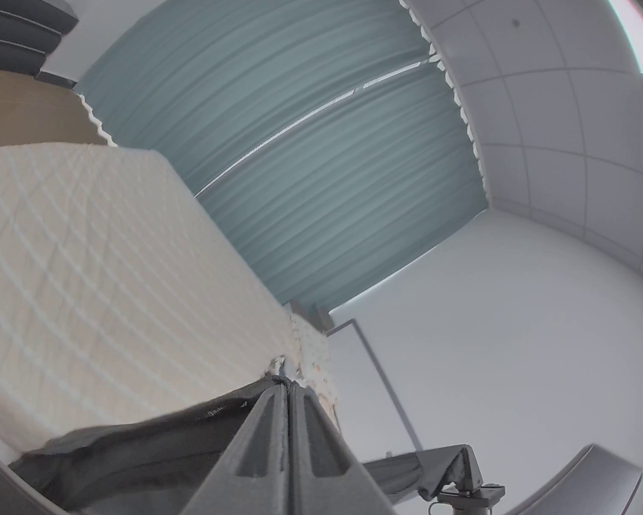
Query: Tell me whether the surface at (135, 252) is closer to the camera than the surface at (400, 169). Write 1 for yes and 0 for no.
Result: 1
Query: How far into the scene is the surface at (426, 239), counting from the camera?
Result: 2.28 metres
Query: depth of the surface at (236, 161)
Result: 1.59 metres
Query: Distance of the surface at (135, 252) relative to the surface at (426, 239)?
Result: 2.44 metres
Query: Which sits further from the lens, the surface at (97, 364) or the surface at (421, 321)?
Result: The surface at (421, 321)
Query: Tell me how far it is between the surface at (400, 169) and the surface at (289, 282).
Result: 1.49 metres
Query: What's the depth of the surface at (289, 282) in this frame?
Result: 2.11 metres
